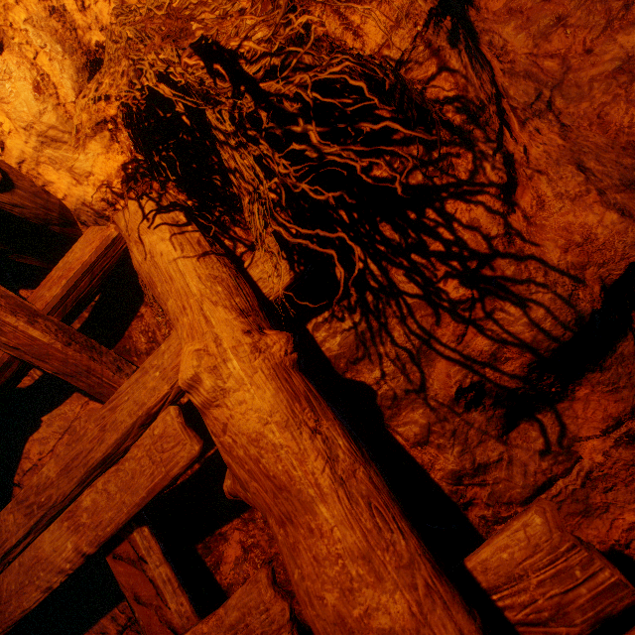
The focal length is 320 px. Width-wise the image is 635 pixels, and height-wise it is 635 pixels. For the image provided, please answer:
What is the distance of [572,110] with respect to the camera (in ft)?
4.44

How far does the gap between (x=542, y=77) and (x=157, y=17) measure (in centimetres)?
155

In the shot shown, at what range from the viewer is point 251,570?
5.24ft

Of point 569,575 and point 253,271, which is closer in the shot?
point 569,575

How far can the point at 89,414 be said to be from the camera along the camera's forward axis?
2.03m

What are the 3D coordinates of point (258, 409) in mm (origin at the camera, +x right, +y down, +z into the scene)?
(-165, 257, 888)

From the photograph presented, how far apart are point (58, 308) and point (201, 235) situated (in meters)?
0.93

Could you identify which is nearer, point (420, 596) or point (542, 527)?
point (420, 596)

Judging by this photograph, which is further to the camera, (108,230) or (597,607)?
(108,230)

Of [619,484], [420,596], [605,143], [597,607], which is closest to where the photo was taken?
[420,596]

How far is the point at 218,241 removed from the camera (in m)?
1.49

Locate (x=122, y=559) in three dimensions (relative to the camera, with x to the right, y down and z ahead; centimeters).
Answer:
(-85, 105, 138)

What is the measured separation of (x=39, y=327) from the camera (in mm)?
1480

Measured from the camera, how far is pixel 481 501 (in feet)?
4.04

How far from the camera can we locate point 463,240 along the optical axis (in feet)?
4.25

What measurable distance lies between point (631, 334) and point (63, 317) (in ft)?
8.23

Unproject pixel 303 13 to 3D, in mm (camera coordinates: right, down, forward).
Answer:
(-60, -1268, 1324)

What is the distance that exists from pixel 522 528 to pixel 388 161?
4.26 feet

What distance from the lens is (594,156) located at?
49.2 inches

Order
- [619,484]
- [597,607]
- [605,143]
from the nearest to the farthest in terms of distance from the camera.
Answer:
[597,607]
[619,484]
[605,143]

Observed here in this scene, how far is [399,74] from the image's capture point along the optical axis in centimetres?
109

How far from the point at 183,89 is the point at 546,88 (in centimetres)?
162

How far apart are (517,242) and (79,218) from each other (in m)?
1.97
